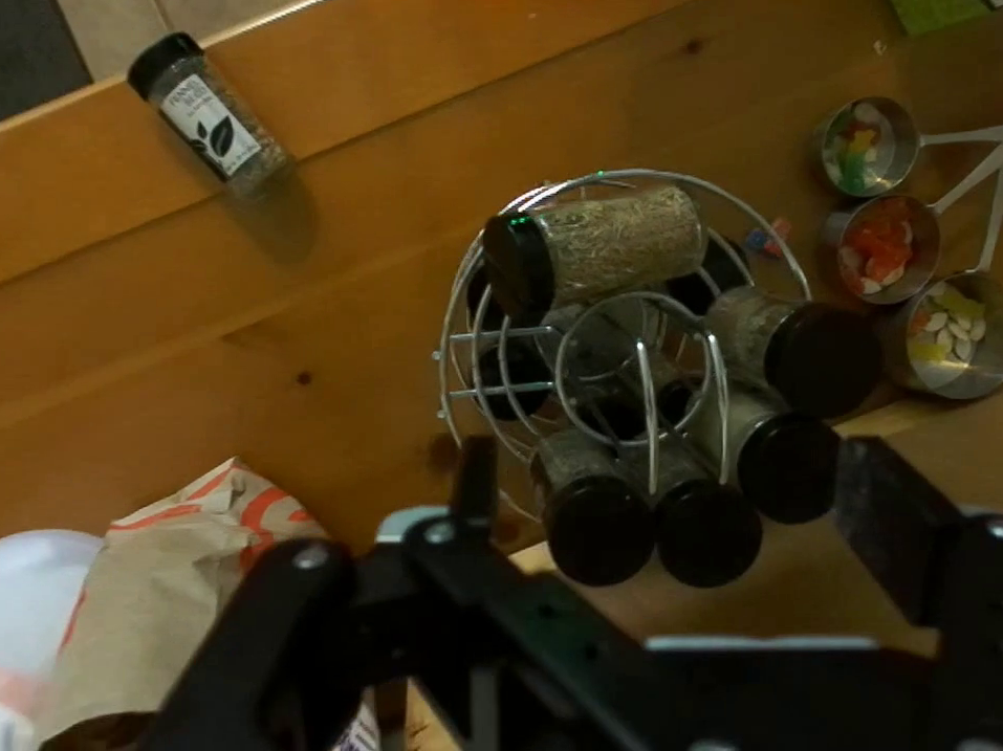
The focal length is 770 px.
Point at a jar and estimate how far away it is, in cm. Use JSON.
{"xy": [177, 84], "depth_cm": 42.2}
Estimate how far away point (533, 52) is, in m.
0.480
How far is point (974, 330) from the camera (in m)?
0.529
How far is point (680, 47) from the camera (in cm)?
48.9
